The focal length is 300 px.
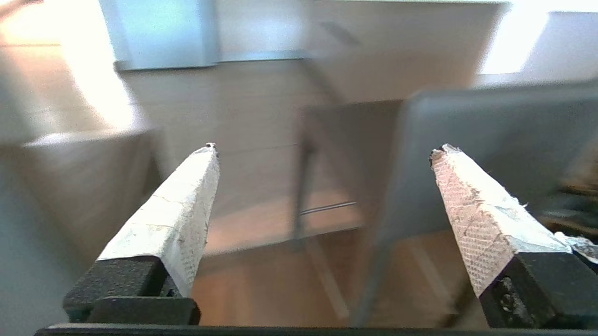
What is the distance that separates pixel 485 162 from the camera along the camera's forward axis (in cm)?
42.6

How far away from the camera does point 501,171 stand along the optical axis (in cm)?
45.3

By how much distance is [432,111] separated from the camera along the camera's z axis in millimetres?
337
